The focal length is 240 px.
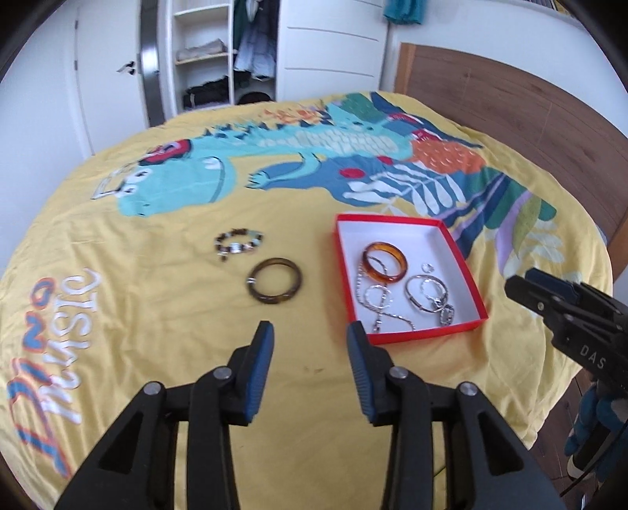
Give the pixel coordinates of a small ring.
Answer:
[428, 268]

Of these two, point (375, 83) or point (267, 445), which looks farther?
point (375, 83)

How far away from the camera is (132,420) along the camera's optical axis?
4.8cm

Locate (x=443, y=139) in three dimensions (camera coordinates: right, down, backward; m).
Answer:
(0.460, -0.435, -0.662)

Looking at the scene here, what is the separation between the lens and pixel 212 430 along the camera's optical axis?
0.051 meters

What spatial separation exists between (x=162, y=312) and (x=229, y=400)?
11.40 inches

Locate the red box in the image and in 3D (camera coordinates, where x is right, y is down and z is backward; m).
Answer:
[408,275], at (0.154, 0.017, -0.358)

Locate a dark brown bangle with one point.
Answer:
(276, 285)

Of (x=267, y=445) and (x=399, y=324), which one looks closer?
(x=267, y=445)

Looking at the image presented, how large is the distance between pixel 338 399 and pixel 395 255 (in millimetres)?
243

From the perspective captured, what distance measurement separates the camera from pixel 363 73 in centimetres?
126.0

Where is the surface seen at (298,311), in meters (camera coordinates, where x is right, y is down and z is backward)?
(-0.016, 0.061, -0.309)

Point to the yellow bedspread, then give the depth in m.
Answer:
(157, 314), 0.287 m

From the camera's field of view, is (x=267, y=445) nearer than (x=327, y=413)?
Yes

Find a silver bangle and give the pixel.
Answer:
[427, 292]

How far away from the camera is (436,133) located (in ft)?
2.277

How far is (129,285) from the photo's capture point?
30.9cm

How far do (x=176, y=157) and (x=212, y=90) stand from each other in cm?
104.7

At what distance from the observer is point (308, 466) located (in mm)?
180

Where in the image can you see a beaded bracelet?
[238,243]

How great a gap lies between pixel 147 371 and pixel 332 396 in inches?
9.00

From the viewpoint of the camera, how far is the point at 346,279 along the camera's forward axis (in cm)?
31.5

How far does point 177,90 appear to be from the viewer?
1058 mm
